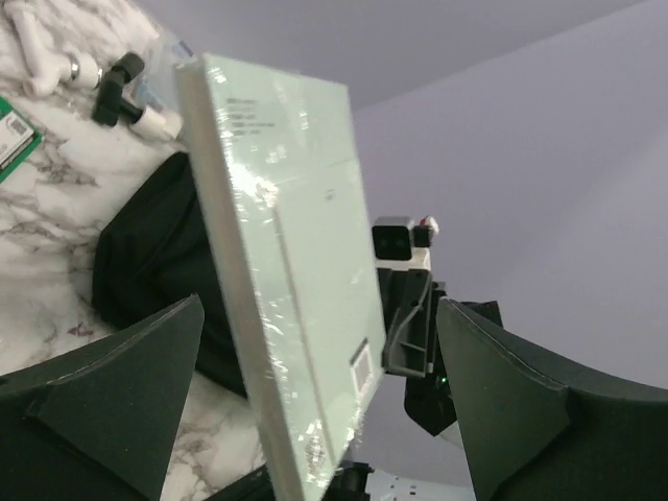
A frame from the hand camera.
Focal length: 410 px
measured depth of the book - 20.1 centimeters
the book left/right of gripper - left
